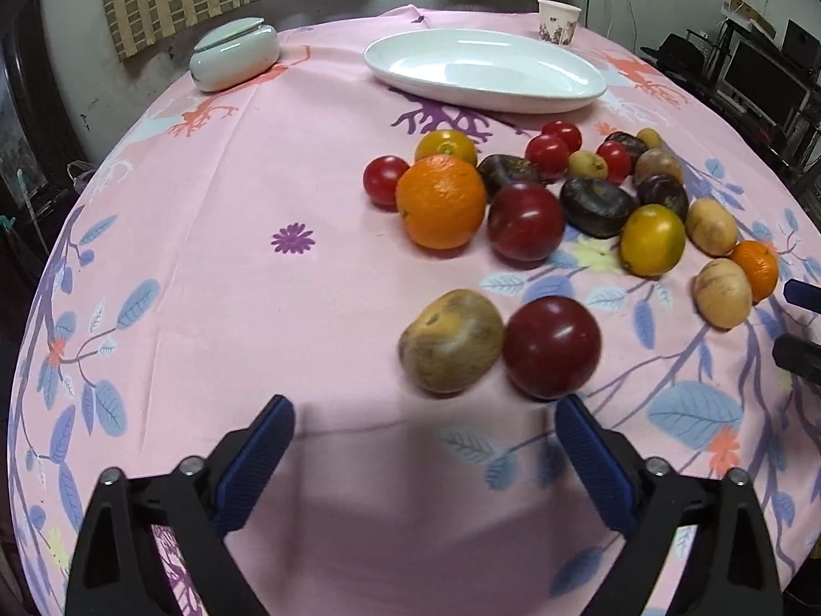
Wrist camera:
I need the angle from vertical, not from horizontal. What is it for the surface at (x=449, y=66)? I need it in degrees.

approx. 88 degrees

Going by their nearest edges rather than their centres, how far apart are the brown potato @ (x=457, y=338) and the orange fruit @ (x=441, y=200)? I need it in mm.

approx. 38 millimetres

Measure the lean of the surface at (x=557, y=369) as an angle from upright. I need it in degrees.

approx. 40 degrees

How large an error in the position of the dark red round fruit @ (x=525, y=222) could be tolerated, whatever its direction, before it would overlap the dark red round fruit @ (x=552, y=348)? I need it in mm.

approx. 37 millimetres

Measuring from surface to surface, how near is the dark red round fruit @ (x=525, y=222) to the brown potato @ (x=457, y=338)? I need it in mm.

approx. 40 millimetres

